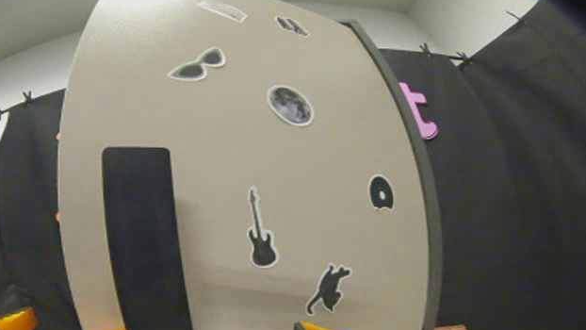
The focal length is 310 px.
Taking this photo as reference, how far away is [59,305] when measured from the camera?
26.36 inches

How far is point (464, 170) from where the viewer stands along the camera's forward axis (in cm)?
107.9

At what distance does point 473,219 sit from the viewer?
100.5 cm

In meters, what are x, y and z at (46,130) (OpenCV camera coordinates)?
(-0.919, -0.203, 0.862)

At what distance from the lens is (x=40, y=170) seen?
79.5cm

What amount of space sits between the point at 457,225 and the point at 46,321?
151.6 centimetres

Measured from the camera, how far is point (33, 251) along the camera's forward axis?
68.6 cm

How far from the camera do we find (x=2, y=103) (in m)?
1.37

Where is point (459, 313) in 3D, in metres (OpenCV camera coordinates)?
(0.670, 0.564, 0.874)

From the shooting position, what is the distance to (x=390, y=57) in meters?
1.27

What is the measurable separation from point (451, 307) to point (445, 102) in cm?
93.2

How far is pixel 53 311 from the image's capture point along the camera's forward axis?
2.079 feet

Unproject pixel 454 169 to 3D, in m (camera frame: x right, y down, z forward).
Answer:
(0.649, -0.011, 1.075)

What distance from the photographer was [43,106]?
2.919ft
